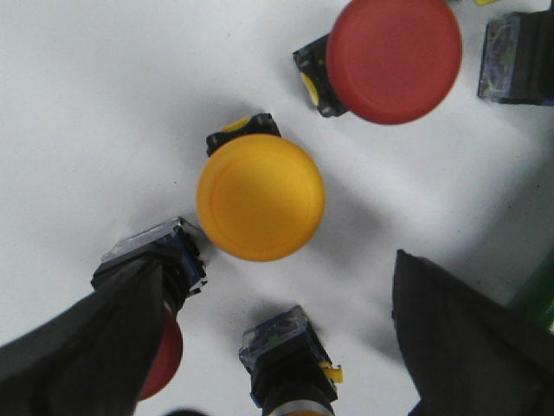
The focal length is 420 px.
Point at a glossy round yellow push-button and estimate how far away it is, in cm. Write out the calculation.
Position in the image: (260, 194)
Opposite edges: (196, 197), (324, 197)
Size in pixels = 324 - 196 = 128 px
Real size ≈ 3.8 cm
Distance = focal length * real size / size in pixels = 420 * 3.8 / 128 = 12.5 cm
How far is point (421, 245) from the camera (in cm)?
21.5
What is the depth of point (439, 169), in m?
0.207
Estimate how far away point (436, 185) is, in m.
0.208
